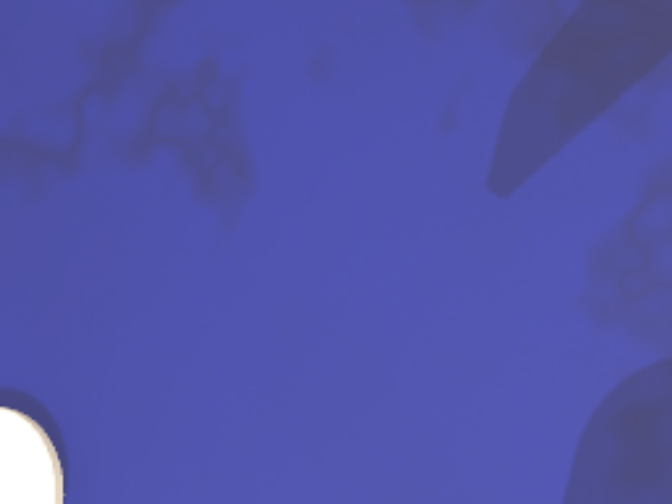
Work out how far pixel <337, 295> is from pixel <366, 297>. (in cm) 0.4 centimetres
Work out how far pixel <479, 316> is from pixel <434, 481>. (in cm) 2.0 centimetres
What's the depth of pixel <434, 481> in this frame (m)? 0.167 metres
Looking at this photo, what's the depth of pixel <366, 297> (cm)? 17.6 centimetres
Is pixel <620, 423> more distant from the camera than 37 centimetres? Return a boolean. false
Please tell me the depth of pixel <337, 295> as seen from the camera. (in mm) 178 millimetres
